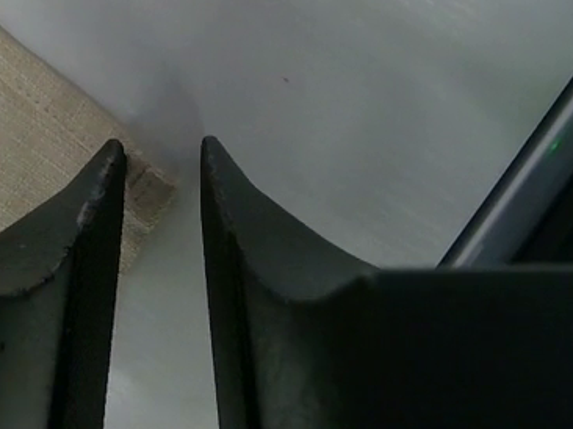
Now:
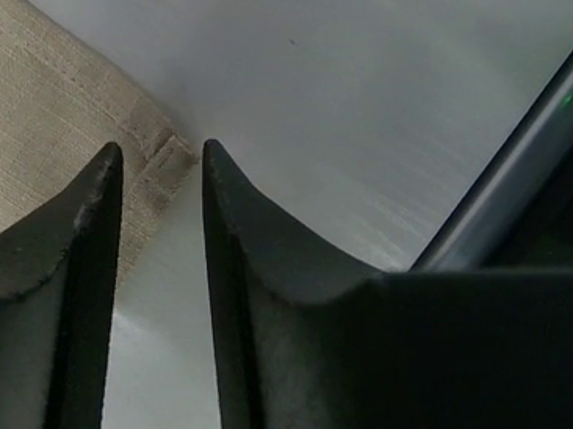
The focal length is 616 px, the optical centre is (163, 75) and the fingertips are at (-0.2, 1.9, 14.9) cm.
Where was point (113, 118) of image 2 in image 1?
[88, 150]
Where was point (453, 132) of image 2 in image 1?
[444, 173]
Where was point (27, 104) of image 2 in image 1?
out of view
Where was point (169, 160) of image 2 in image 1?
[146, 192]
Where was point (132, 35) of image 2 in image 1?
[109, 65]
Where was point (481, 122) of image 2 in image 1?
[472, 165]
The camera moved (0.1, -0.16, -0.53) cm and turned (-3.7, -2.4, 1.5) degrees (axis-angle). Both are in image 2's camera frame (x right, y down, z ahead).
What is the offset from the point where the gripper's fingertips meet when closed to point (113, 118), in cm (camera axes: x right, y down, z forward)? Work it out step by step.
Match in image 1: (88, 150)
Lens distortion: small
Corrected for the turn = (88, 150) rotated by (3.7, 2.4, -1.5) degrees = (116, 111)
Shift in y = 111 − 118 = -7 px, too small to triangulate
Depth by eye ≈ 16.1 cm
Right of the camera = (x − centre x) × depth / focal length = (113 − 163) × 16.1 / 616 = -1.3 cm
Down from the camera = (y − centre y) × depth / focal length = (118 − 75) × 16.1 / 616 = 1.1 cm
From the fingertips = (right, down, depth) − fingertips = (-1.3, 1.1, 16.1) − (-0.2, 1.9, 14.9) = (-1.1, -0.8, 1.2) cm
Between the fingers? maybe
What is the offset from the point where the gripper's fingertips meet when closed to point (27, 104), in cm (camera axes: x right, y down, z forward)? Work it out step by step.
Match in image 1: out of view, so can't triangulate
Depth by eye ≈ 16.5 cm
Right of the camera = (x − centre x) × depth / focal length = (27 − 163) × 16.5 / 616 = -3.6 cm
Down from the camera = (y − centre y) × depth / focal length = (104 − 75) × 16.5 / 616 = 0.8 cm
From the fingertips = (right, down, depth) − fingertips = (-3.6, 0.8, 16.5) − (-0.2, 1.9, 14.9) = (-3.4, -1.1, 1.6) cm
Between the fingers? no
